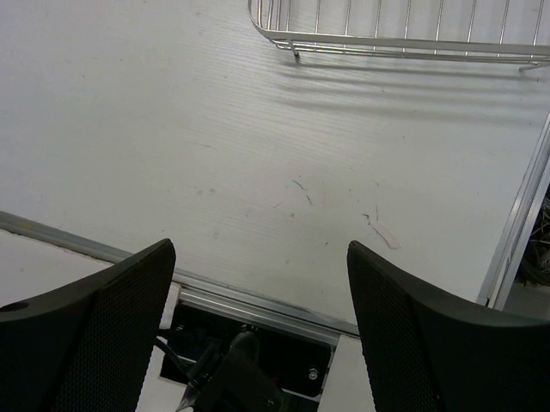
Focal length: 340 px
**Question:** What's the along-axis gap between the gripper tips and the rack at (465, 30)?
**Answer:** The gripper's remaining advance to be level with the rack is 11.2 inches.

**Question:** Is it a move to the right to line the TCP up with the rack?
**Answer:** Yes

